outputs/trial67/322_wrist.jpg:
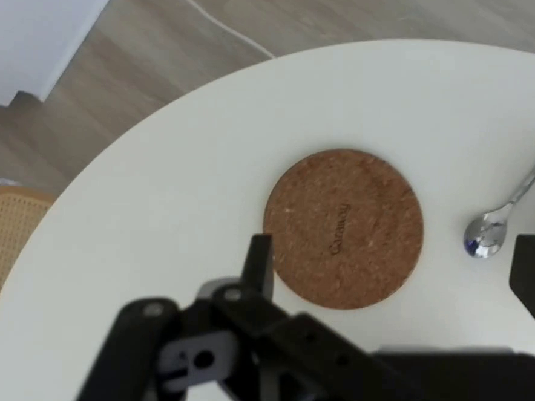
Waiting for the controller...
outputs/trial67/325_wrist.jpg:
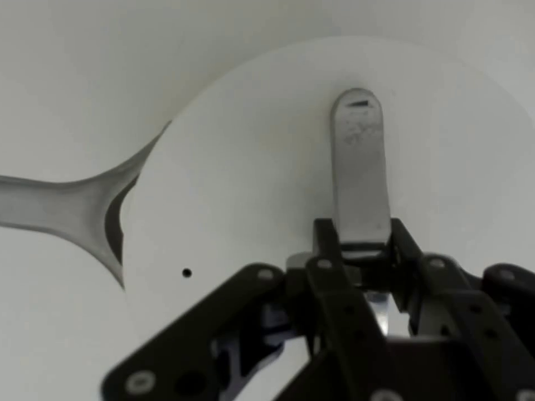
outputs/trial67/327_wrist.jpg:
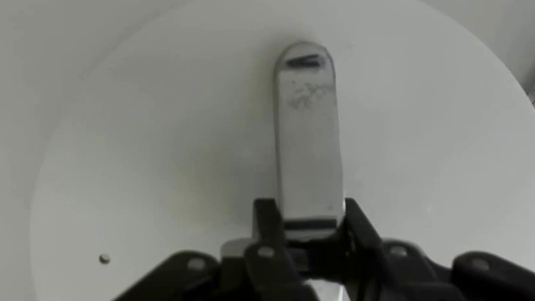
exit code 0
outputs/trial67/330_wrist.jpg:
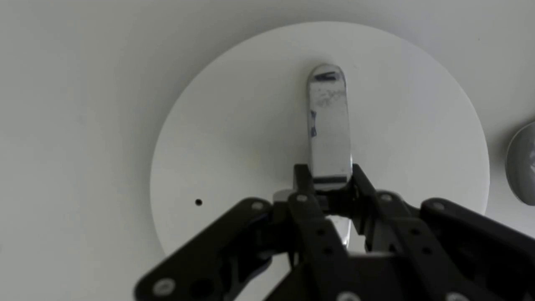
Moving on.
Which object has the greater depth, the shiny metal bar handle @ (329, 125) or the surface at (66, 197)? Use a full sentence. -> Comparing the surface at (66, 197) and the shiny metal bar handle @ (329, 125), the more distant object is the surface at (66, 197).
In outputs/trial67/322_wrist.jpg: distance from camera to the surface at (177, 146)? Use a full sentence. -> Seen from the camera, the surface at (177, 146) lies at a depth of 56.6 cm.
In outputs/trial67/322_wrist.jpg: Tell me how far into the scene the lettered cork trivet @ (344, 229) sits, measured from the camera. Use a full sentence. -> The depth at the lettered cork trivet @ (344, 229) is 49.6 cm.
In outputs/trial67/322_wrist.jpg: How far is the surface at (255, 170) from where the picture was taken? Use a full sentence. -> The camera is separated from the surface at (255, 170) by 53.6 cm.
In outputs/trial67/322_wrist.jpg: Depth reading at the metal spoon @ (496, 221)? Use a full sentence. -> The photo places the metal spoon @ (496, 221) at a depth of 45.0 cm.
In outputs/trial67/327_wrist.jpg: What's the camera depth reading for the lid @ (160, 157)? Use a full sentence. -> The estimated depth of the lid @ (160, 157) from the camera is 17.5 cm.
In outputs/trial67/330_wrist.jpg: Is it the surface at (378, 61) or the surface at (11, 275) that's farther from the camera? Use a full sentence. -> Between the surface at (378, 61) and the surface at (11, 275), the greater distance from the camera belongs to the surface at (11, 275).
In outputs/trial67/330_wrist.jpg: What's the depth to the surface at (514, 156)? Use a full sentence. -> Along the camera's viewing axis, the surface at (514, 156) is 19.8 cm out.
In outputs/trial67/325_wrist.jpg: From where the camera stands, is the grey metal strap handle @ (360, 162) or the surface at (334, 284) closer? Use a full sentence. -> Of the grey metal strap handle @ (360, 162) and the surface at (334, 284), the lower depth value goes to the surface at (334, 284).
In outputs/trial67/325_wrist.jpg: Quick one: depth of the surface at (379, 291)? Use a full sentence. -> The photo places the surface at (379, 291) at a depth of 15.1 cm.
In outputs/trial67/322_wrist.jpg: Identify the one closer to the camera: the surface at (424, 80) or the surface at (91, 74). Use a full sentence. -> Of the surface at (91, 74) and the surface at (424, 80), the one nearer the lens is the surface at (424, 80).
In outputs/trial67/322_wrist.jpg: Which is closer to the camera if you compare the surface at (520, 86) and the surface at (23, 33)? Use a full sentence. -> Of the surface at (23, 33) and the surface at (520, 86), the one nearer the lens is the surface at (520, 86).
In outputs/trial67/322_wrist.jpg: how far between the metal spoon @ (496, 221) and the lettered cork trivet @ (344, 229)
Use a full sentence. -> The lettered cork trivet @ (344, 229) lies at a distance from the metal spoon @ (496, 221) of about 16.2 cm.
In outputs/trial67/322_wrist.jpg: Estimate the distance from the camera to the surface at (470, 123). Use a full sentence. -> The estimated depth of the surface at (470, 123) from the camera is 46.6 cm.
